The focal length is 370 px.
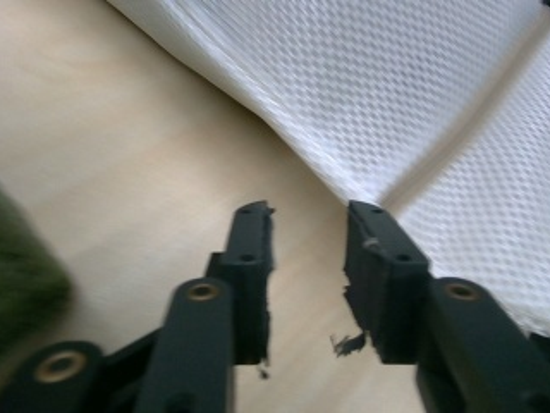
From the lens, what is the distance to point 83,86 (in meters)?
0.184

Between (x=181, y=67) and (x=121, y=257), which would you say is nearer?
(x=121, y=257)

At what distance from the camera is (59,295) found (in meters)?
0.126

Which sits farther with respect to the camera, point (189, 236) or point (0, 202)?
point (189, 236)

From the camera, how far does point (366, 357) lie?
161mm

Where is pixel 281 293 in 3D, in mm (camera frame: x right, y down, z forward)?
(3, 38, 164)

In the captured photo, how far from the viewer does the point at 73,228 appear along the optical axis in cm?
15.3

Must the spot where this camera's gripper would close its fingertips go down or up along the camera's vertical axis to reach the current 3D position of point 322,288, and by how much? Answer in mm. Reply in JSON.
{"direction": "down", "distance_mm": 30}

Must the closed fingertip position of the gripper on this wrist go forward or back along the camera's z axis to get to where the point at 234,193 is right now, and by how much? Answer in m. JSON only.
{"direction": "forward", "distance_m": 0.067}

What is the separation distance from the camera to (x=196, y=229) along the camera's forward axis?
16.7 cm

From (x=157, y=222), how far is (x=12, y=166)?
0.211 feet

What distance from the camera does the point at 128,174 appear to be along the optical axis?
0.556ft

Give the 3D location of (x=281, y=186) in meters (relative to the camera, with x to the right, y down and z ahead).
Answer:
(0.003, -0.010, 0.189)

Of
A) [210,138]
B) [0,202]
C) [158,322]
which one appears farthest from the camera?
[210,138]

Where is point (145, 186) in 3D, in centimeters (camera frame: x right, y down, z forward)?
(-5.9, -0.9, 16.9)

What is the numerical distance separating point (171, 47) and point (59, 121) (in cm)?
6.6

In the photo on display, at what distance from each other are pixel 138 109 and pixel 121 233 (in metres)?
0.067

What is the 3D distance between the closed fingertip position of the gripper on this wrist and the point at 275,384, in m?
0.072

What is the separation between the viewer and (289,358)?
0.152 m

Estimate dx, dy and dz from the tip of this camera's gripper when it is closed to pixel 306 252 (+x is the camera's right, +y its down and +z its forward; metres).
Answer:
(0.004, 0.014, 0.063)

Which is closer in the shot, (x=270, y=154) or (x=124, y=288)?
(x=124, y=288)

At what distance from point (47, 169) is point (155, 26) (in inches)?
3.46

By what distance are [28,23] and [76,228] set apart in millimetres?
119

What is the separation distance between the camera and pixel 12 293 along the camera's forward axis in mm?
103

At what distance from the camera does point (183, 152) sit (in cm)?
18.2

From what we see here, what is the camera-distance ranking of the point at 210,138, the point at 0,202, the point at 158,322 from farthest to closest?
the point at 210,138
the point at 158,322
the point at 0,202

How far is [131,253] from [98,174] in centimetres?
4.0
